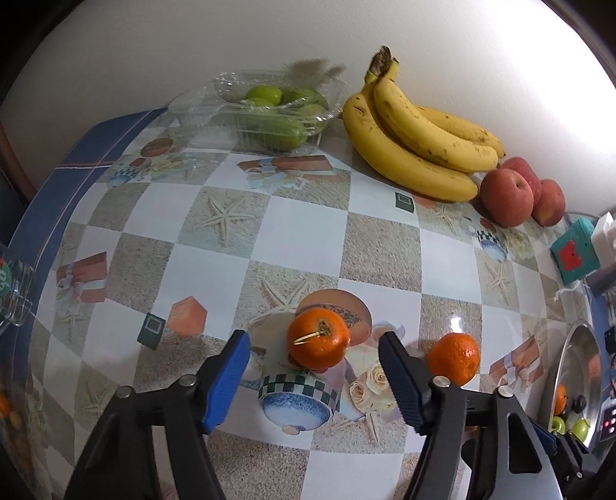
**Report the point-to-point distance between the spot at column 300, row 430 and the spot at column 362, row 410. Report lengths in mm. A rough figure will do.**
43 millimeters

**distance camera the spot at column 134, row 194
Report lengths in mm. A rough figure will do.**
186 millimeters

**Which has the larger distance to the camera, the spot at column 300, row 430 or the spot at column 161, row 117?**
the spot at column 161, row 117

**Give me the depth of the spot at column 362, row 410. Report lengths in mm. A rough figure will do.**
135 millimeters

